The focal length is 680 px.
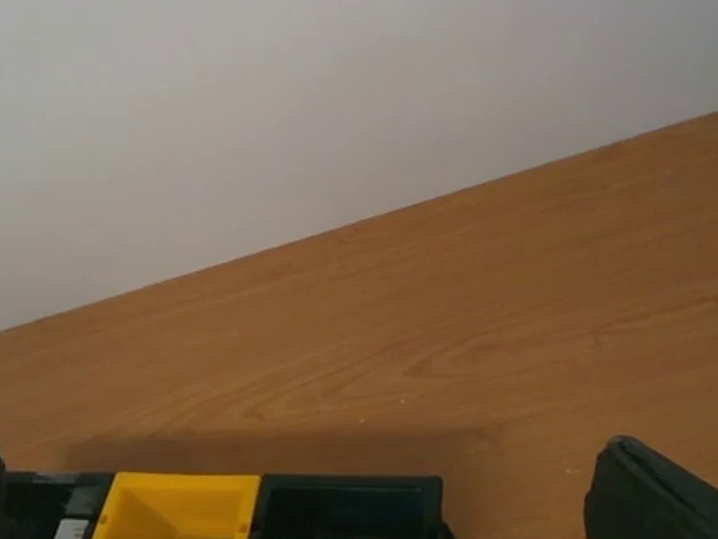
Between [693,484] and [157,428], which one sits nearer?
[693,484]

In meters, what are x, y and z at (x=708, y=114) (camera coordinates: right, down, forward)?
(0.314, -0.141, 0.628)

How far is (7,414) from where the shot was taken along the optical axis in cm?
67.8

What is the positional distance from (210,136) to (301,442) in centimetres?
28.4

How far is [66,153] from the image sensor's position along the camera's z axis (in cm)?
61.0

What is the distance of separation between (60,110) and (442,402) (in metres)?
0.41

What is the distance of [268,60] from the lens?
556 millimetres

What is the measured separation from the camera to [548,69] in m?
0.59

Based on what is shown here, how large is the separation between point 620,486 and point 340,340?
0.51 meters

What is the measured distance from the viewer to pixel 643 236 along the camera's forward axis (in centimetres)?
56.4

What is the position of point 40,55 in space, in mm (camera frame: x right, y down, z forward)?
(-269, -181, 533)

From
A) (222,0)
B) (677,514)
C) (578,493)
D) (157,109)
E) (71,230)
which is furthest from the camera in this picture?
(71,230)

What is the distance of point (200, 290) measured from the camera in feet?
2.30

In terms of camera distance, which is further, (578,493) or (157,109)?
(157,109)

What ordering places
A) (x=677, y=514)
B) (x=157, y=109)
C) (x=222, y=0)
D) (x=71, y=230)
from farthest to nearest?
(x=71, y=230), (x=157, y=109), (x=222, y=0), (x=677, y=514)

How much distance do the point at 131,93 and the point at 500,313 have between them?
0.37 m

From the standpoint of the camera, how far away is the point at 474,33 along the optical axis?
554mm

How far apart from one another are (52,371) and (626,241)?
1.883 ft

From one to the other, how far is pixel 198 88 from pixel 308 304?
223 mm

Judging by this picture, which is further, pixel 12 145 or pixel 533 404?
pixel 12 145

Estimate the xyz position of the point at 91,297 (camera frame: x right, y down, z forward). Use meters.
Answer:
(-0.313, 0.034, 0.765)

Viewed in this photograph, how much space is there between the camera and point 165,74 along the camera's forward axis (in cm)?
55.7

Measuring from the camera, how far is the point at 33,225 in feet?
2.22
